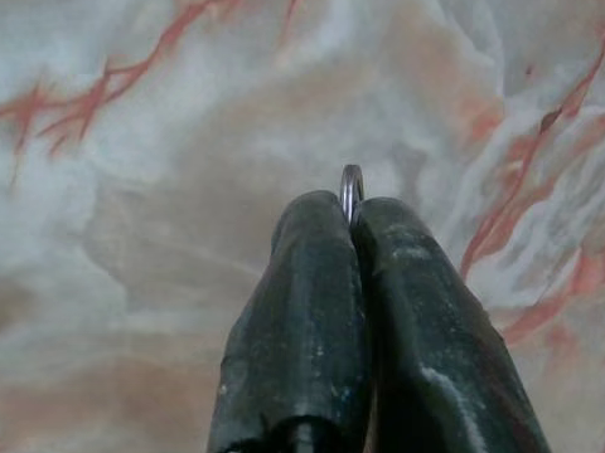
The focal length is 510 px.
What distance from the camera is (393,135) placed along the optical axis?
223 millimetres

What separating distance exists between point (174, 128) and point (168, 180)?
0.020 meters

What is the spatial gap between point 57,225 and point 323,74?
4.51 inches

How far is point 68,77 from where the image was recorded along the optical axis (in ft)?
0.539

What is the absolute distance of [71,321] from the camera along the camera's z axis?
207 mm

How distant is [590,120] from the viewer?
0.866 ft

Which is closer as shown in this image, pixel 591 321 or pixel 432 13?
pixel 432 13

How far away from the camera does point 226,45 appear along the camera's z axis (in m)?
0.178

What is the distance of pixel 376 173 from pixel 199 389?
13.3 cm

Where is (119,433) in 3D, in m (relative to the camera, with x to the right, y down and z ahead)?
(-0.086, 0.097, 0.243)

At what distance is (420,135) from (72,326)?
0.169m

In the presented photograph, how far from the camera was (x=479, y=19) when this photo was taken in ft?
0.691

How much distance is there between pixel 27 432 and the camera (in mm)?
224

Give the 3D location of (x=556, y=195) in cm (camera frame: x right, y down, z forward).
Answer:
(14.2, -1.7, 28.2)

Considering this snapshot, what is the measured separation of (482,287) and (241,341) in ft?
0.852

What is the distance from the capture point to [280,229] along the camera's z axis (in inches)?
3.34

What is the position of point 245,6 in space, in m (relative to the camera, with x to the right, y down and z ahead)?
(-0.020, -0.077, 0.174)

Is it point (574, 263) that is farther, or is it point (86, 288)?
point (574, 263)

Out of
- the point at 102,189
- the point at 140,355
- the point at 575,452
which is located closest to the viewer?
the point at 102,189

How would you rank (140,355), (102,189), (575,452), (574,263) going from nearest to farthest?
(102,189)
(140,355)
(574,263)
(575,452)

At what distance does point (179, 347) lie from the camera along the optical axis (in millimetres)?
232

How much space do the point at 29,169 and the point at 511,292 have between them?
0.264 m

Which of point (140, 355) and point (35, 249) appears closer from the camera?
point (35, 249)
